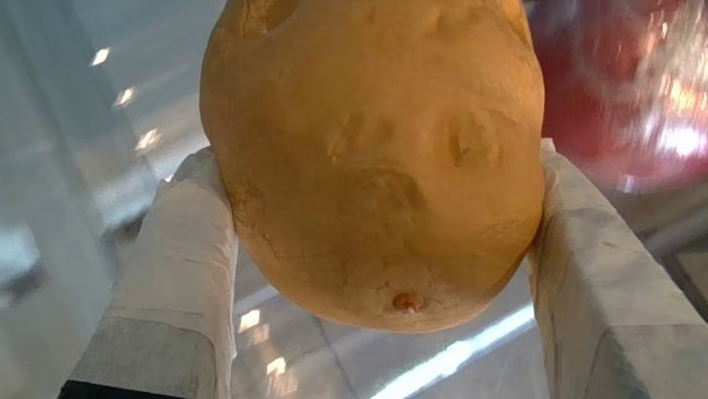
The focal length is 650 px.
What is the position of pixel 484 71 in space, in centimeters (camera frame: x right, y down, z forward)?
(2.0, -1.9, 9.9)

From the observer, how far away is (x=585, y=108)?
0.219 m

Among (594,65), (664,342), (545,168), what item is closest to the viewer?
(664,342)

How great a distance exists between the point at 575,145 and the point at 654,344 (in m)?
0.157

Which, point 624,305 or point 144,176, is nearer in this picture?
point 624,305

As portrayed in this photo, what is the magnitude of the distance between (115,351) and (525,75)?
0.074 metres

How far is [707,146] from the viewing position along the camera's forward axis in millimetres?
221

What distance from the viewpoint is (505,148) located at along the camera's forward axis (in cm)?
10.1

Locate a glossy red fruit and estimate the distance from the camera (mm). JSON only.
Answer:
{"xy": [665, 28], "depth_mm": 213}

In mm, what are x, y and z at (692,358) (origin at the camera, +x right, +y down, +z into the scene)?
(41, 19, 80)

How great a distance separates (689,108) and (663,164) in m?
0.021

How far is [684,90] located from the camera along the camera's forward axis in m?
0.212

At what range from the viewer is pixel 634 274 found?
3.70 inches

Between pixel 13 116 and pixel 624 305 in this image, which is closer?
pixel 624 305

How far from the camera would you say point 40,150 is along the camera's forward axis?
23.6 centimetres

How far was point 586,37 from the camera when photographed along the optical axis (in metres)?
0.218

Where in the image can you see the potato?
[374,120]

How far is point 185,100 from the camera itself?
28.9 cm

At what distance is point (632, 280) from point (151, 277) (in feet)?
0.221
